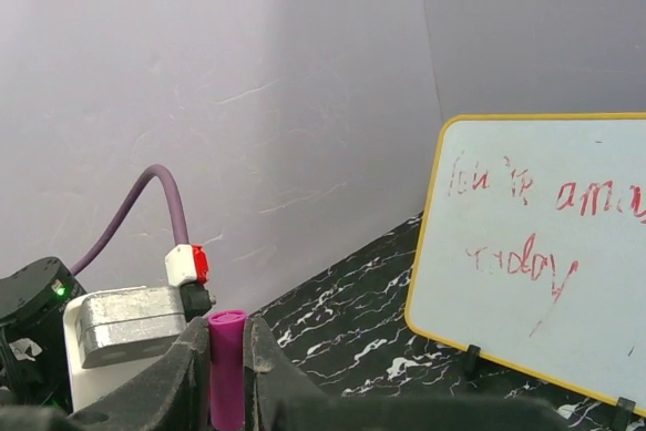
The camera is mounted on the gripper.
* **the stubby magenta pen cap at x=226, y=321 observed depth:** 14.3 cm.
